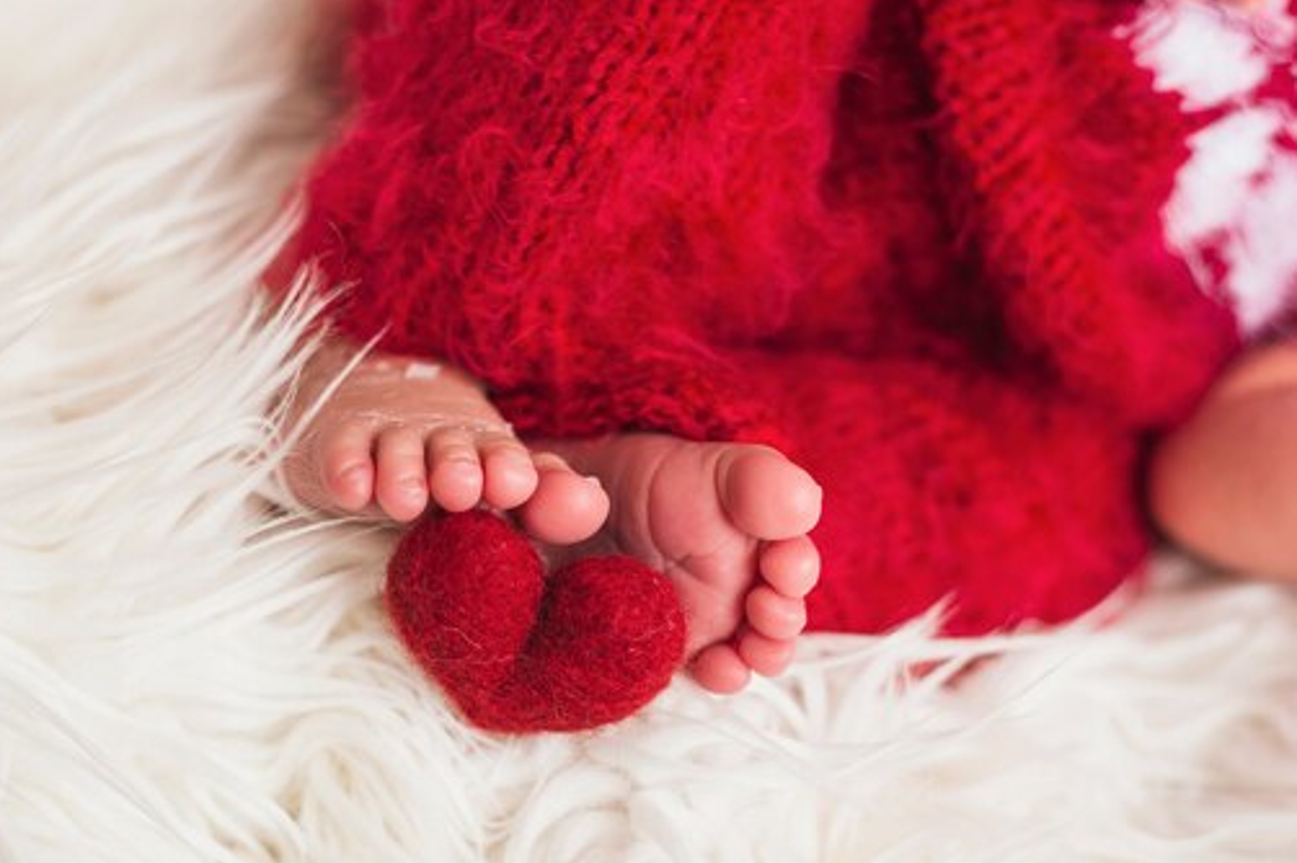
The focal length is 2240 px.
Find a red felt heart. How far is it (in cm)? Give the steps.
Location: (530, 626)
Edges: (388, 580), (675, 670)
Size in pixels = sqrt((675 - 388)^2 + (670 - 580)^2) = 301 px
Physical size: about 4.5 cm
Depth = focal length * physical size / size in pixels = 2240 * 4.5 / 301 = 33.5 cm
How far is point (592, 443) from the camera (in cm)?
37.1
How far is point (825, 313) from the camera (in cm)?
42.0
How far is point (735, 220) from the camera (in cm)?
38.4
